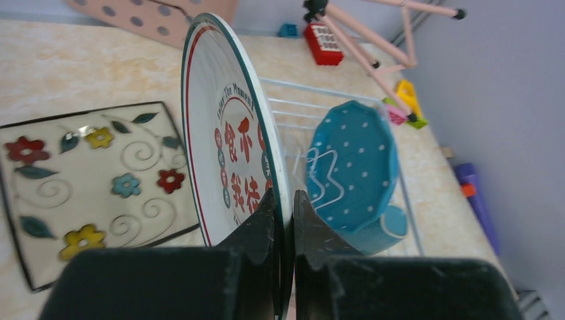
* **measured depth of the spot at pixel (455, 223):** 64 centimeters.
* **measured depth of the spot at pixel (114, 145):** 41 centimeters.
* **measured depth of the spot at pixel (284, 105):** 58 centimeters.
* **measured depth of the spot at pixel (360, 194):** 40 centimeters.
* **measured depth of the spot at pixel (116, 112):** 42 centimeters.
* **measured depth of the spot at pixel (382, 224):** 39 centimeters.
